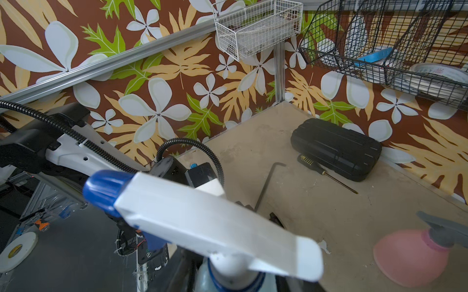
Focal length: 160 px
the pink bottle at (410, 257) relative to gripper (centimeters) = 31 to the right; 21 down; 12 forward
